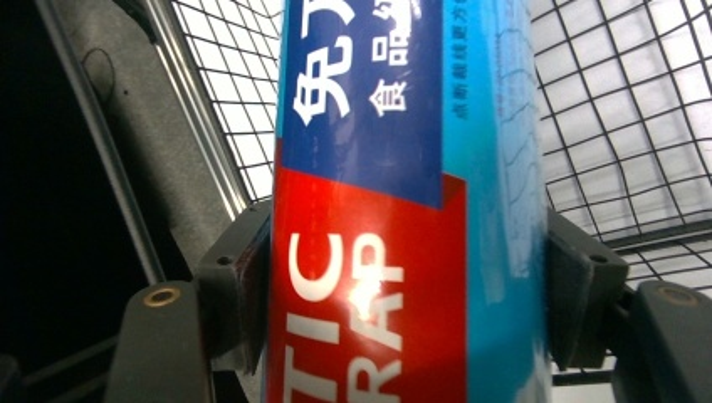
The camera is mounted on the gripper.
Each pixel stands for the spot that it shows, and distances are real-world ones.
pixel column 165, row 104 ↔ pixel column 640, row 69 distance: 118 cm
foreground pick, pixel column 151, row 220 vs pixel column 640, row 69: pixel column 640, row 69
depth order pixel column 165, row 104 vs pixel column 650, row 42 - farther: pixel column 165, row 104
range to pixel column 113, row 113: 120 cm
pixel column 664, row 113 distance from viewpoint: 13 cm
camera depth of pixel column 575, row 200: 15 cm
